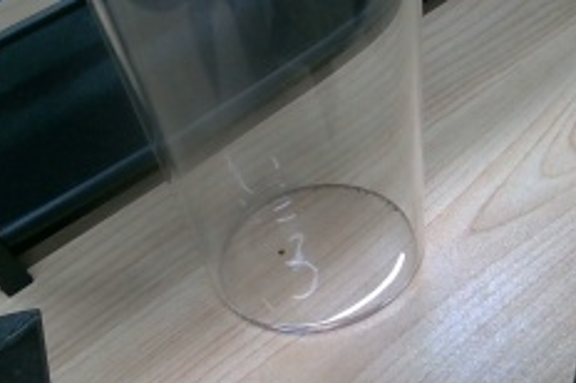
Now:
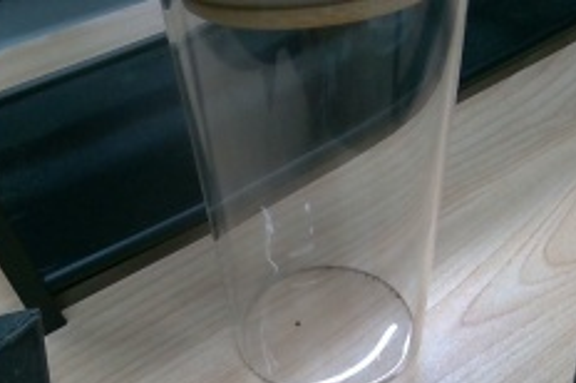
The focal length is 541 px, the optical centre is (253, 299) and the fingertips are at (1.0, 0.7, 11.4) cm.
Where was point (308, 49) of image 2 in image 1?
out of view
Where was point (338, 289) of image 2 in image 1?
[327, 210]
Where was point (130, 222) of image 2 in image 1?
[95, 165]
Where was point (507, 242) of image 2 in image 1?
[524, 133]
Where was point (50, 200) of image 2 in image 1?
[13, 154]
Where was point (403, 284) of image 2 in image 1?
[401, 196]
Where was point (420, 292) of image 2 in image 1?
[414, 207]
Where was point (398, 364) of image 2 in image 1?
[397, 284]
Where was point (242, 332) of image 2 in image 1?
[218, 268]
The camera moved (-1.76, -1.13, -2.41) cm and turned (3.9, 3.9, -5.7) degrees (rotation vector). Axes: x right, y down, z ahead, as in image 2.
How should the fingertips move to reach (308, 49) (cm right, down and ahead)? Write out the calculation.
Match in image 1: out of view, so can't triangulate
Estimated depth ≈ 9.6 cm
Right of the camera = (x - centre x) * depth / focal length = (308 - 253) * 9.6 / 541 = 1.0 cm
Down from the camera = (y - centre y) * depth / focal length = (49 - 299) * 9.6 / 541 = -4.4 cm
Offset = (right, down, depth) - fingertips = (1.0, -4.4, 9.6) - (1.0, 0.7, 11.4) = (0.0, -5.1, -1.8) cm
Between the fingers? no
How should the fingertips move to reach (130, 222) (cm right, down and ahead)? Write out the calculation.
Match in image 1: (95, 165)
Lens distortion: small
With the camera's turn undone = (95, 165) rotated by (-3.9, -3.9, 5.7) degrees = (70, 184)
Parallax in x = 70 - 130 = -60 px
Pixels from centre = 70 - 253 = -183 px
Depth = (focal length * move right - pixels from centre * move ahead) / parallax = (541 * (-1.76) - (-183) * (-2.41)) / (-60) = (-952.16 - 441.03) / (-60) = -1393.19 / (-60) = 23.2 cm
Right of the camera = (x - centre x) * depth / focal length = (130 - 253) * 23.2 / 541 = -5.3 cm
Down from the camera = (y - centre y) * depth / focal length = (222 - 299) * 23.2 / 541 = -3.3 cm
Offset = (right, down, depth) - fingertips = (-5.3, -3.3, 23.2) - (1.0, 0.7, 11.4) = (-6.3, -4.0, 11.8) cm
Between the fingers? no
